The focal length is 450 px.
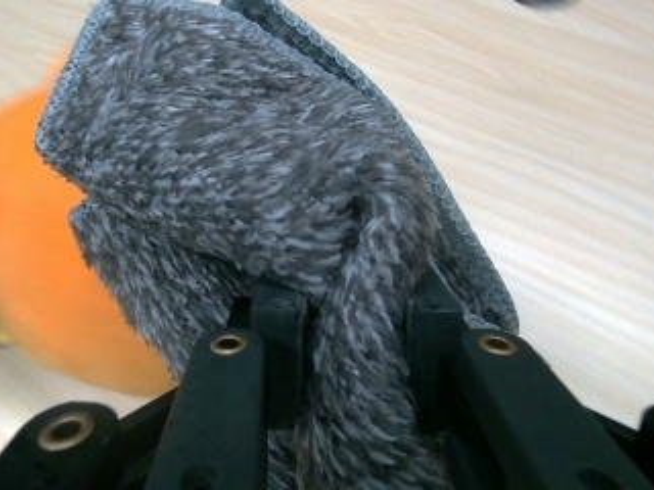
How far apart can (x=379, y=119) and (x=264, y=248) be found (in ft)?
0.115

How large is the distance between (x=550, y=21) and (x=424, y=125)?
0.404 ft

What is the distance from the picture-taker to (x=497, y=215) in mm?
237

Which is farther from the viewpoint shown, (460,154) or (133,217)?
(460,154)

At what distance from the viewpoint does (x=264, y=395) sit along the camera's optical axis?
0.061 meters

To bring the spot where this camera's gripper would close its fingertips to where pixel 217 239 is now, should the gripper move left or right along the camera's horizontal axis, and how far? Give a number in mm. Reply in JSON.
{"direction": "left", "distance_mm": 23}

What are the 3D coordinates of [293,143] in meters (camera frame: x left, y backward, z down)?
(0.007, -0.087, -0.020)

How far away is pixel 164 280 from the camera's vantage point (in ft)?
0.297

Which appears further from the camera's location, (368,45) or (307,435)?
(368,45)

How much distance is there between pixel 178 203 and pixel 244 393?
41mm

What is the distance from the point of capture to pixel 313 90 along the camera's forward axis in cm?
9.3

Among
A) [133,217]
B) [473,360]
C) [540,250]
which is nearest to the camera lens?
[473,360]

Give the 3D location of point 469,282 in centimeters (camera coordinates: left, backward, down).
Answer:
(-3.7, -11.8, 1.0)

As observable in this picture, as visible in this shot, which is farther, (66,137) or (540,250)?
(540,250)

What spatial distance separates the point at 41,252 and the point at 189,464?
132 mm

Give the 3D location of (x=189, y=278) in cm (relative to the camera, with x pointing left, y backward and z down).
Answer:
(2.9, -9.1, 0.7)

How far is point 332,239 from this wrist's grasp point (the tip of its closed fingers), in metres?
0.032

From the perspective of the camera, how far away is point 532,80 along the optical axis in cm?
27.7

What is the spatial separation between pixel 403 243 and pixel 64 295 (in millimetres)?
127

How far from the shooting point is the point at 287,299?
0.261 feet

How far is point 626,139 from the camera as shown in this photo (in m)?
0.254

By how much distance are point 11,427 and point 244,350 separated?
0.651ft

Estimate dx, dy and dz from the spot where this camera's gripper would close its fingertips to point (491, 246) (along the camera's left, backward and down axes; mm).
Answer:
(-81, -116, -6)

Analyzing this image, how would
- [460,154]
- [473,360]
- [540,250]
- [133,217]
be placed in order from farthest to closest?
[460,154], [540,250], [133,217], [473,360]

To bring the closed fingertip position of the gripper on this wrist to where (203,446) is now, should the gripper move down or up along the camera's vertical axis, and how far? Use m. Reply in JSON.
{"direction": "down", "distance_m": 0.017}

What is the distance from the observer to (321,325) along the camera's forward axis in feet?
0.267

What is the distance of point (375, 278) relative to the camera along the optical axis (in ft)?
0.261
